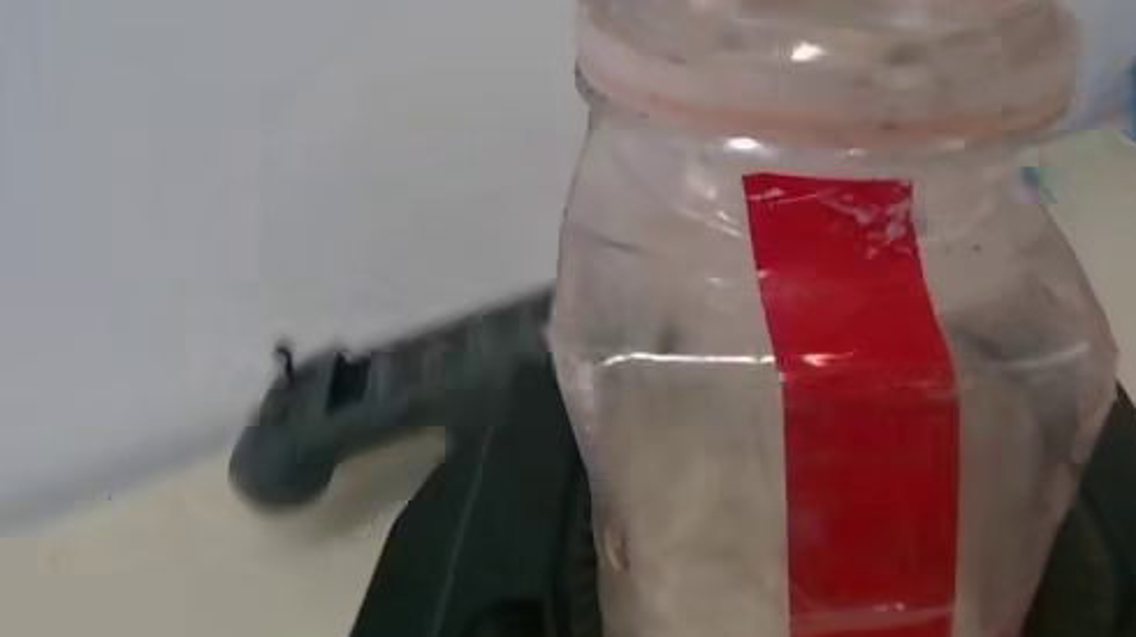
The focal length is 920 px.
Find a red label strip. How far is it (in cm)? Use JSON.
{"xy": [872, 427], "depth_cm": 5.9}
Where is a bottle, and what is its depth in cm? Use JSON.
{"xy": [835, 357], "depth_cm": 5.8}
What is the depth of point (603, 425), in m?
0.065
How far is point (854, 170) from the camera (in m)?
0.064
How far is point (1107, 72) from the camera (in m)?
0.632
